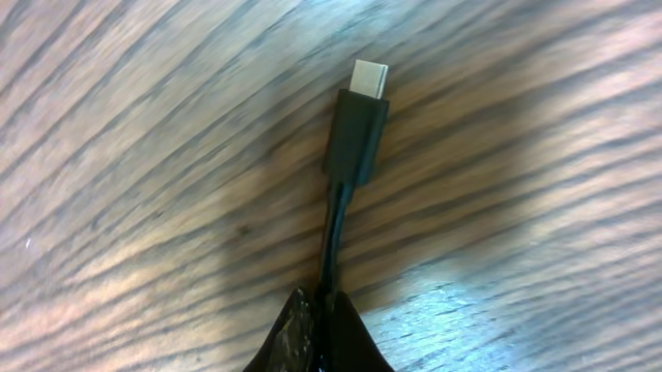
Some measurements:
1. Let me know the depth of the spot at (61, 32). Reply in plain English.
I'd say 8.8 cm.
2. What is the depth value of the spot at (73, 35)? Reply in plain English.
Approximately 8.8 cm.
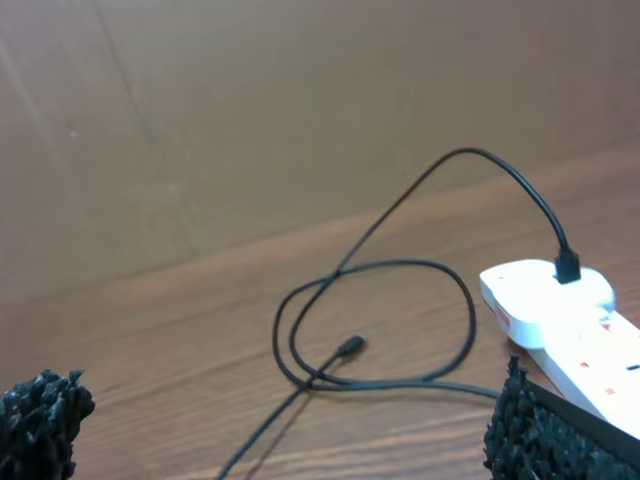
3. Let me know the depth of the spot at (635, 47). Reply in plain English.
I'd say 57.5 cm.
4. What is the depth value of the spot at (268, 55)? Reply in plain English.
Approximately 54.2 cm.
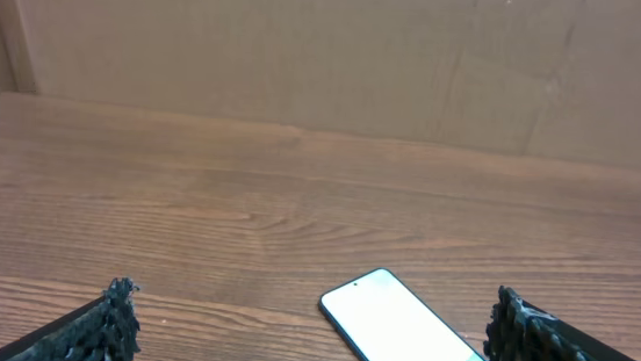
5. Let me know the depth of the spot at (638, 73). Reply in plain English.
I'd say 55.2 cm.
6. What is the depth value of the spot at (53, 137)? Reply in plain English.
Approximately 50.6 cm.
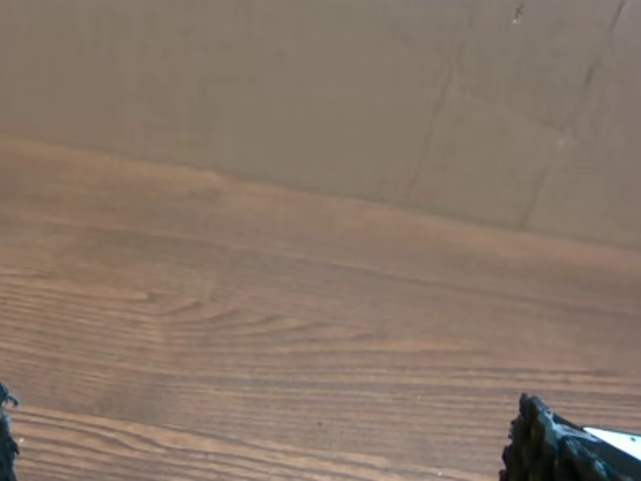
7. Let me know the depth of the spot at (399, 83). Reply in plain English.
I'd say 58.4 cm.
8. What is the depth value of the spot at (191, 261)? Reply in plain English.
Approximately 44.3 cm.
